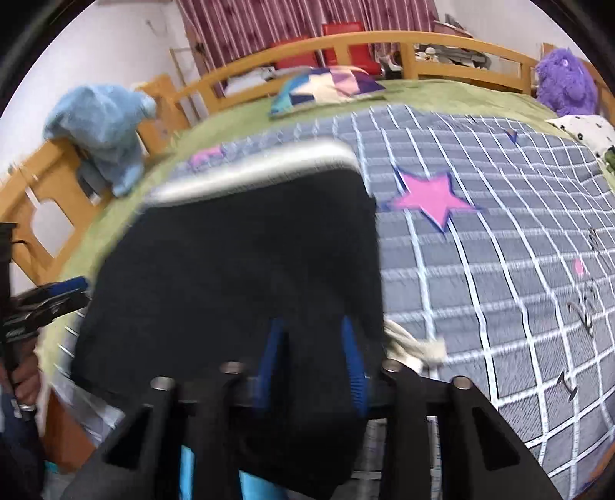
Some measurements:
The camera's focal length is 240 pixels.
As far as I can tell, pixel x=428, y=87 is 60.9cm from the camera.
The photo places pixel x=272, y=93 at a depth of 84.5cm.
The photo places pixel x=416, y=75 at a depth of 68.9cm.
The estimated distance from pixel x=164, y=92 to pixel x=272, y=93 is 57.9cm.
